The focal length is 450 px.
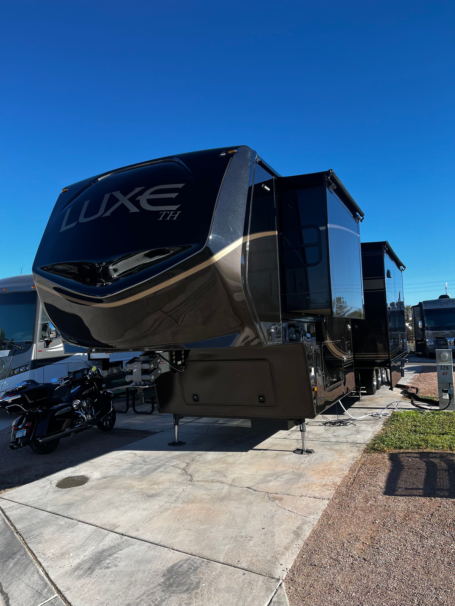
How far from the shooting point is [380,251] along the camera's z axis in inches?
315

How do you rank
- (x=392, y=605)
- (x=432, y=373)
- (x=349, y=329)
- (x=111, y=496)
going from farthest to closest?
(x=432, y=373) > (x=349, y=329) > (x=111, y=496) > (x=392, y=605)

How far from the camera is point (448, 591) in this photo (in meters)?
2.58

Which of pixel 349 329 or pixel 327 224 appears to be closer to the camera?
pixel 327 224

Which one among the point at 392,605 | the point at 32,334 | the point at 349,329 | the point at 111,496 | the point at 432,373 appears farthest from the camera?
the point at 432,373

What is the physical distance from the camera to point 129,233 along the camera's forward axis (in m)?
3.85

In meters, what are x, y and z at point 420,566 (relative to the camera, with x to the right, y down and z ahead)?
(1.24, 1.69, 2.87)

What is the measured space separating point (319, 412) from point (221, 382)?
3.77ft

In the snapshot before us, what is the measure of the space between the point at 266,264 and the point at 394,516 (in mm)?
2385

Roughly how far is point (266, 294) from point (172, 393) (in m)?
2.24

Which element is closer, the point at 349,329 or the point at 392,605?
the point at 392,605

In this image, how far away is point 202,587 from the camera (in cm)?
279

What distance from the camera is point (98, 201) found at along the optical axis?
4.22 metres

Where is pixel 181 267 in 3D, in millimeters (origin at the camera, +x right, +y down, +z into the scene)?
(-371, -287, 3613)

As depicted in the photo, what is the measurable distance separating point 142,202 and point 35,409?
3.73 m

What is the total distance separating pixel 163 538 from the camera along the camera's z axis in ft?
11.5

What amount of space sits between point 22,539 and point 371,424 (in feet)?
16.9

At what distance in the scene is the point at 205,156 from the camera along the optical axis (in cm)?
411

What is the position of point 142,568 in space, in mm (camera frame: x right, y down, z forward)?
(-581, 1820, 3053)

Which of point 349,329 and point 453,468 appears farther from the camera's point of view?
point 349,329

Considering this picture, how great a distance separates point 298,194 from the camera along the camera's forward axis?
4816 millimetres

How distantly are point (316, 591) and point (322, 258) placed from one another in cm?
306

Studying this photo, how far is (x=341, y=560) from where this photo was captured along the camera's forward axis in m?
3.02
